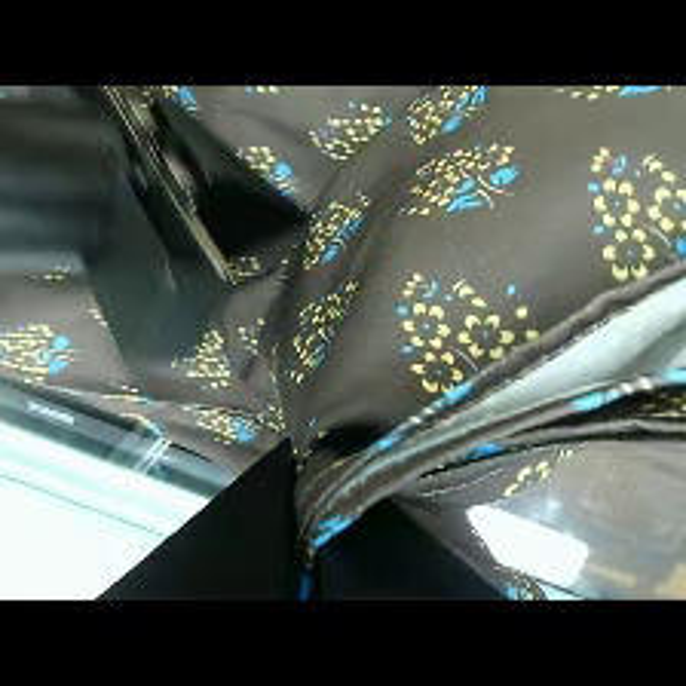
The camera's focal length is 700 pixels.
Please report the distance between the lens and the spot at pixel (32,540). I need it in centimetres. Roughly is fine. approx. 47 cm
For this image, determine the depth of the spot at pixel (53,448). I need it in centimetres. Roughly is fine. approx. 44 cm
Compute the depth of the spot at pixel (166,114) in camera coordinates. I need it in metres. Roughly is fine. approx. 0.33 m
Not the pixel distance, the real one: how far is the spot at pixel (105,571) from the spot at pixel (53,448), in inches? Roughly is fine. approx. 4 in
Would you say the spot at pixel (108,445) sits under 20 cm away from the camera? no
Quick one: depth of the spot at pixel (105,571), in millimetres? approx. 463 mm
